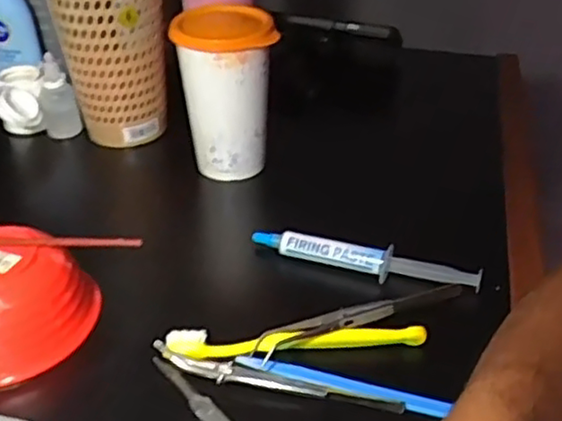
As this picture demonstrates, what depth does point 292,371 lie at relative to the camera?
387mm

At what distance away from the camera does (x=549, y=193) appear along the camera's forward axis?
1.19m

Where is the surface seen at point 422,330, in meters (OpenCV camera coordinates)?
(0.085, 0.072, 0.399)

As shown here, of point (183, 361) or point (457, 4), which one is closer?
point (183, 361)

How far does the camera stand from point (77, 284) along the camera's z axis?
16.93 inches

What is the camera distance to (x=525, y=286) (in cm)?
132.1

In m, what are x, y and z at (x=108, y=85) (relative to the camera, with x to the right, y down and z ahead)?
(-0.144, -0.105, 0.569)

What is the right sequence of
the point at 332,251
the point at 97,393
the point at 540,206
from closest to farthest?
the point at 97,393, the point at 332,251, the point at 540,206

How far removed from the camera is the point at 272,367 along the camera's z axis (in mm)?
391

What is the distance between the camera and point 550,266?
132.4cm

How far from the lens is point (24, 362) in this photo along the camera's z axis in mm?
391

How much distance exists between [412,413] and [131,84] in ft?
1.18

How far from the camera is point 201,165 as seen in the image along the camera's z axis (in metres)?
0.56

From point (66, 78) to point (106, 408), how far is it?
0.34 m

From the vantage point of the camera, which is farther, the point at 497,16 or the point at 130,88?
the point at 497,16

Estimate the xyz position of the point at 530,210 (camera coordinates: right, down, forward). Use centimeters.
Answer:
(46.1, 0.1, 121.9)

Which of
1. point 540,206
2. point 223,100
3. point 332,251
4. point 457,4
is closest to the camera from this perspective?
point 332,251

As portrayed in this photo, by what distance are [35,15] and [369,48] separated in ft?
1.11

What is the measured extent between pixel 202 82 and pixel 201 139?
5.4cm

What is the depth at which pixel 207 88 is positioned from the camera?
0.51 meters

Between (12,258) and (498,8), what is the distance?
83.0 cm

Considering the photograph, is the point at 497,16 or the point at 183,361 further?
the point at 497,16

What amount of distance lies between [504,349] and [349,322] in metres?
0.12
